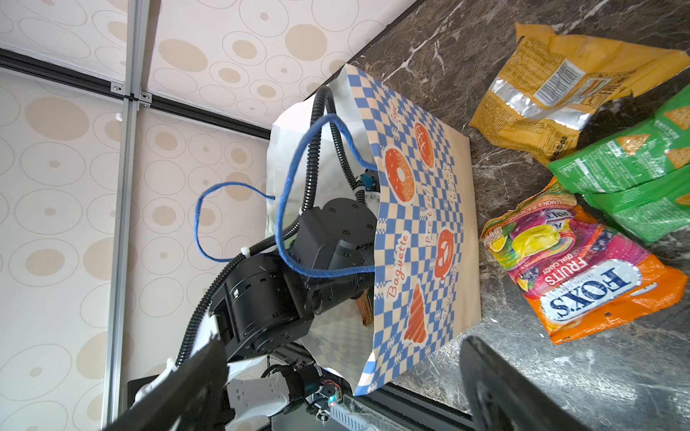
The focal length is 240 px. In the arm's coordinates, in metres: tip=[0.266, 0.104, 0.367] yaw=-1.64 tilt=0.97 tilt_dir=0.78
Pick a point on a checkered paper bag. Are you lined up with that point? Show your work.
Checkered paper bag: at (425, 244)
Where the gripper would land if it went straight down: (526, 273)
Error right in the image ≈ -0.047 m
Error up in the image ≈ 0.036 m
Image right, in the arm's axes = (cos(yaw), sin(yaw)) = (cos(-1.64), sin(-1.64)) = (-0.069, -0.998)
Image up, in the arm's axes = (-sin(yaw), cos(yaw)) = (0.998, -0.069)
Move = error right × image right + error up × image up = -0.047 × (-0.069, -0.998) + 0.036 × (0.998, -0.069) = (0.039, 0.044) m
Goal = tip + move = (0.266, 0.104) + (0.039, 0.044) = (0.305, 0.148) m
Length of the move = √(0.039² + 0.044²) = 0.059 m
Lined up (within 0.02 m)? 0.059 ≥ 0.02, so no
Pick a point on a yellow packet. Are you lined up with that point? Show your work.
Yellow packet: at (561, 75)
Where the gripper would land if it went straight down: (526, 273)
Error right in the image ≈ 0.053 m
Error up in the image ≈ 0.219 m
Image right, in the arm's axes = (cos(yaw), sin(yaw)) = (cos(-1.64), sin(-1.64)) = (-0.069, -0.998)
Image up, in the arm's axes = (-sin(yaw), cos(yaw)) = (0.998, -0.069)
Move = error right × image right + error up × image up = 0.053 × (-0.069, -0.998) + 0.219 × (0.998, -0.069) = (0.215, -0.068) m
Goal = tip + move = (0.266, 0.104) + (0.215, -0.068) = (0.481, 0.036) m
Length of the move = √(0.215² + (-0.068)²) = 0.225 m
Lined up (within 0.02 m)? 0.225 ≥ 0.02, so no
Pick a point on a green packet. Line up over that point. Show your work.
Green packet: at (593, 165)
Where the gripper would land if it went straight down: (526, 273)
Error right in the image ≈ 0.070 m
Error up in the image ≈ 0.111 m
Image right, in the arm's axes = (cos(yaw), sin(yaw)) = (cos(-1.64), sin(-1.64)) = (-0.069, -0.998)
Image up, in the arm's axes = (-sin(yaw), cos(yaw)) = (0.998, -0.069)
Move = error right × image right + error up × image up = 0.070 × (-0.069, -0.998) + 0.111 × (0.998, -0.069) = (0.106, -0.078) m
Goal = tip + move = (0.266, 0.104) + (0.106, -0.078) = (0.372, 0.026) m
Length of the move = √(0.106² + (-0.078)²) = 0.132 m
Already lined up (within 0.02 m)? 0.132 ≥ 0.02, so no
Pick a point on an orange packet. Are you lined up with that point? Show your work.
Orange packet: at (590, 280)
Where the gripper would land if it went straight down: (526, 273)
Error right in the image ≈ 0.058 m
Error up in the image ≈ -0.004 m
Image right, in the arm's axes = (cos(yaw), sin(yaw)) = (cos(-1.64), sin(-1.64)) = (-0.069, -0.998)
Image up, in the arm's axes = (-sin(yaw), cos(yaw)) = (0.998, -0.069)
Move = error right × image right + error up × image up = 0.058 × (-0.069, -0.998) + (-0.004) × (0.998, -0.069) = (-0.008, -0.058) m
Goal = tip + move = (0.266, 0.104) + (-0.008, -0.058) = (0.258, 0.046) m
Length of the move = √((-0.008)² + (-0.058)²) = 0.059 m
Lined up (within 0.02 m)? 0.059 ≥ 0.02, so no
